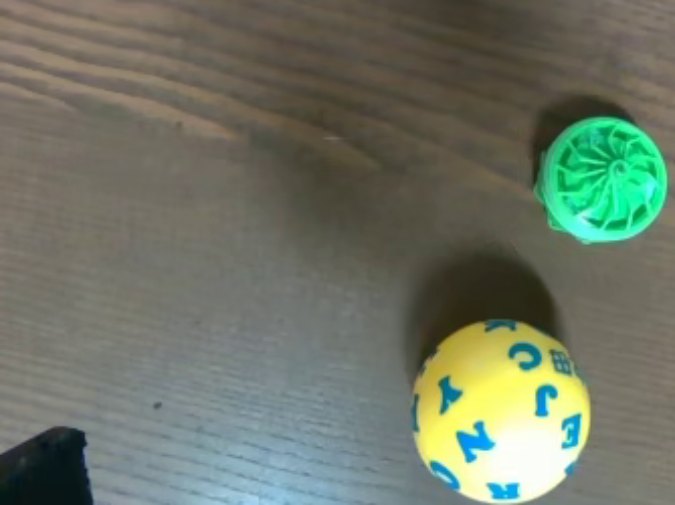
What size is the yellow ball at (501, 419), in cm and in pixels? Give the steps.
True size ≈ 6.3 cm
Endpoints: (501, 320), (501, 503)
Size in the image = 503 − 320 = 183 px
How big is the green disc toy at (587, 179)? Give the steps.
True size ≈ 5.2 cm
Endpoints: (538, 179), (665, 179)
Size in the image = 665 − 538 = 127 px
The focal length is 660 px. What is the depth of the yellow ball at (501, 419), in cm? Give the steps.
Distance = focal length × true size ÷ size in the image = 660 × 6.3 ÷ 183 = 22.7 cm
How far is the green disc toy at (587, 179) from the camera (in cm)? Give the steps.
Distance = focal length × true size ÷ size in the image = 660 × 5.2 ÷ 127 = 27.0 cm
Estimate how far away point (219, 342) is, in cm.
27.7
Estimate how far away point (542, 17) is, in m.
0.30
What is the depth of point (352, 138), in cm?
29.0
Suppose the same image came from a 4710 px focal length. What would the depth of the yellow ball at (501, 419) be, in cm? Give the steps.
Distance = focal length × true size ÷ size in the image = 4710 × 6.3 ÷ 183 = 162.1 cm
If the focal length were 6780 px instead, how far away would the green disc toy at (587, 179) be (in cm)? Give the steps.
Distance = focal length × true size ÷ size in the image = 6780 × 5.2 ÷ 127 = 277.6 cm
